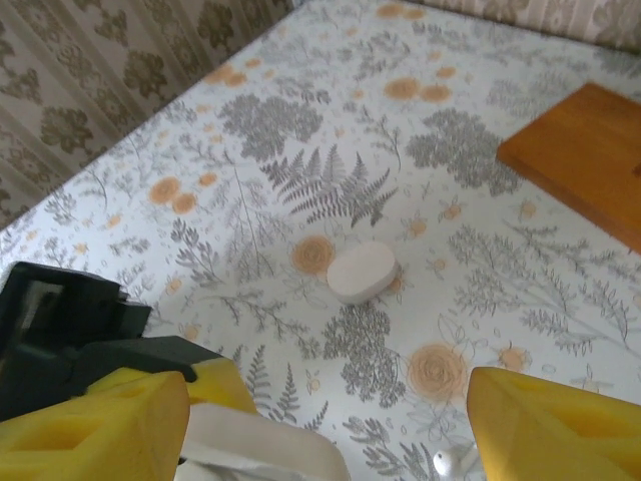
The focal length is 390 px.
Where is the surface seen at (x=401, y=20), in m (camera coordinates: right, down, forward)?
(0.108, -0.306, 0.541)

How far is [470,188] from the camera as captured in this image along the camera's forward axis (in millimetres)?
362

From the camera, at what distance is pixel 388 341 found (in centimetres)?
30.5

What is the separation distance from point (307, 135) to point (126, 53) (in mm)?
327

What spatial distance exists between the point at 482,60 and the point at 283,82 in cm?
25.0

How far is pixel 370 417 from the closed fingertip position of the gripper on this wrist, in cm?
20.8

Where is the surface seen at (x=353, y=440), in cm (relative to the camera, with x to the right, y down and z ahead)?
(2.1, 14.0, 27.2)

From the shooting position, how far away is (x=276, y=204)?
1.341ft

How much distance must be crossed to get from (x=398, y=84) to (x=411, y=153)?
0.384ft

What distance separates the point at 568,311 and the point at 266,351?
0.234 m

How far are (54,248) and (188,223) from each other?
175mm

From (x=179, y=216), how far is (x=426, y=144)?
0.277 meters

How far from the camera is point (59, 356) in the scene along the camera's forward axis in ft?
0.418

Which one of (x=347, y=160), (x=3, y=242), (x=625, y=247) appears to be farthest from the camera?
(x=3, y=242)

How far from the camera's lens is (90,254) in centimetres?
43.5

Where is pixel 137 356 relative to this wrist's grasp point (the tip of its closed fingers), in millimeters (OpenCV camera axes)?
(-65, 4, 39)

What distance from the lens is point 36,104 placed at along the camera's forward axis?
0.520 m

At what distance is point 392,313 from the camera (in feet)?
1.037

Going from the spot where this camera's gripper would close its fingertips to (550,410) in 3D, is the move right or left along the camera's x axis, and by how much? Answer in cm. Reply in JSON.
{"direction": "right", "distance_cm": 4.0}

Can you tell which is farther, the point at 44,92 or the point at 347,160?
the point at 44,92

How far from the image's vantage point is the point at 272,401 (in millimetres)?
300

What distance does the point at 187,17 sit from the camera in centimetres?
59.7

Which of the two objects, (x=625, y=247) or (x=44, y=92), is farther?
(x=44, y=92)

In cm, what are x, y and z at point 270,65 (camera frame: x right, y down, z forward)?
(-7.5, -24.9, 55.5)

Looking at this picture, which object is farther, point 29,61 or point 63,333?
point 29,61

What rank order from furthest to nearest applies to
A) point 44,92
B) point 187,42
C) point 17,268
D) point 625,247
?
point 187,42, point 44,92, point 625,247, point 17,268

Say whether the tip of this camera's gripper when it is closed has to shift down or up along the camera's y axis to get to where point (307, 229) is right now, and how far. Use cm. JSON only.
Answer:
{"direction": "up", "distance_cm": 4.5}
